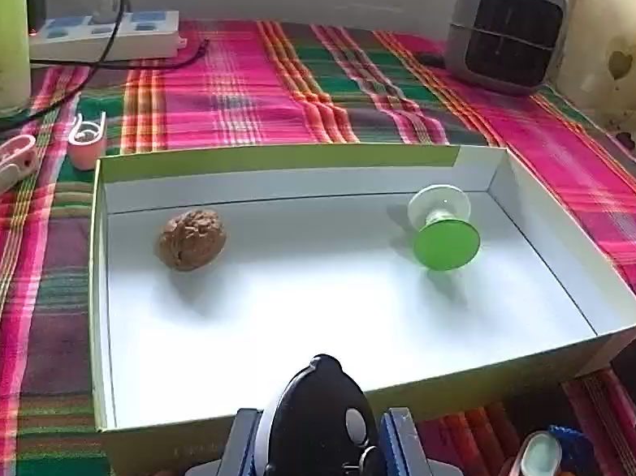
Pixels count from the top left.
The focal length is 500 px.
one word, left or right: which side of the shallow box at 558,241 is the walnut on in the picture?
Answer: left
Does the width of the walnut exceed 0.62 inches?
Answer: yes
